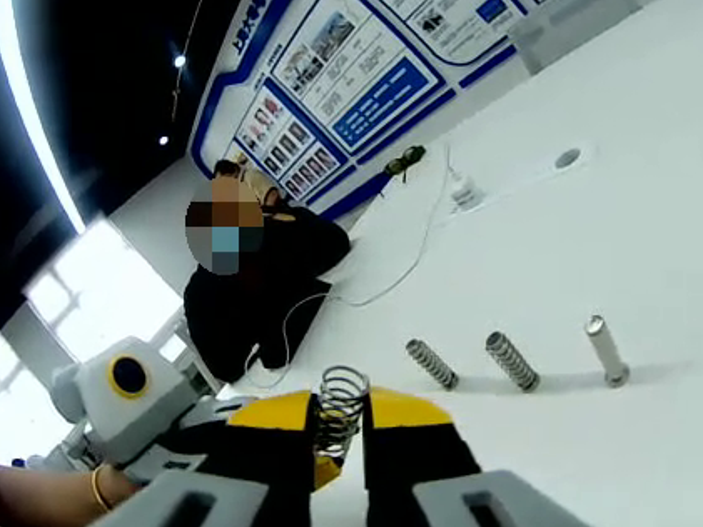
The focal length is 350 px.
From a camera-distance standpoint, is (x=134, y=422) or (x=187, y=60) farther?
(x=187, y=60)

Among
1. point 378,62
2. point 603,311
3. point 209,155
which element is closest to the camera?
point 603,311

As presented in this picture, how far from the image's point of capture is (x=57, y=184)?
232.2 cm

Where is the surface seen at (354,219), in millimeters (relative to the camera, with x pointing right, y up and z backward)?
(36, 475, -3766)

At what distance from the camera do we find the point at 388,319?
460 mm

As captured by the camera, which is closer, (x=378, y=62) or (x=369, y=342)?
(x=369, y=342)

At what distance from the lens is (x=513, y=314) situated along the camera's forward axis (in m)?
0.29

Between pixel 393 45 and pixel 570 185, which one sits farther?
pixel 393 45

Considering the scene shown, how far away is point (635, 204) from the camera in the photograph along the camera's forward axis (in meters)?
0.24

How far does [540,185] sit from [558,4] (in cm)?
72.0

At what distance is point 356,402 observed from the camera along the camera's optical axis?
111 mm

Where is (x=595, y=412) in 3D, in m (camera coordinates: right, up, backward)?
(0.145, -0.094, -0.160)

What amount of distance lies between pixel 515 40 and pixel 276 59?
2372mm

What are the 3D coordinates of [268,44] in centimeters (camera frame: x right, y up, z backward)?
(-71.1, 185.6, -250.7)

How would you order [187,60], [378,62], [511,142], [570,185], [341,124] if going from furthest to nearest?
[187,60], [341,124], [378,62], [511,142], [570,185]

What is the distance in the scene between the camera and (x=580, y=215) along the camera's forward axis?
0.976 ft

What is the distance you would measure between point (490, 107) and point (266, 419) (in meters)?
1.06

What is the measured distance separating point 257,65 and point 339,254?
2.71 meters

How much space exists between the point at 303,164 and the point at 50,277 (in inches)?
146.00

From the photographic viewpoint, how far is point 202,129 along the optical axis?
3.93m

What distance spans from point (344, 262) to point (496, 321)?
0.55 m

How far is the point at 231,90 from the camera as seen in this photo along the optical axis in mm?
3161

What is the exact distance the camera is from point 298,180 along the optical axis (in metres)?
3.72
